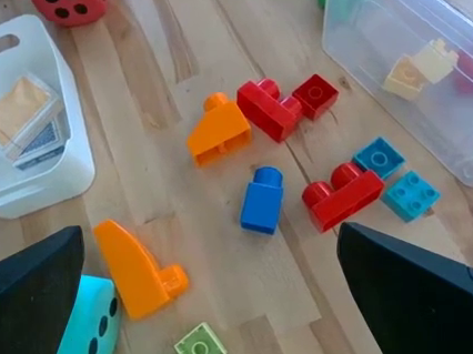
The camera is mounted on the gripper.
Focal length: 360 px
The blue peg block at pixel (379, 158) lands on which side, right or left, if the image is flipped top-to-bottom?

right

Which edge of the image, left or right, should be trimmed inward to remove the blue peg block at pixel (379, 158) while keeping the red die at pixel (72, 6)?

right

Which way must the camera pan, left or right, for the red die at pixel (72, 6) to arrive at the middle of the frame?

left

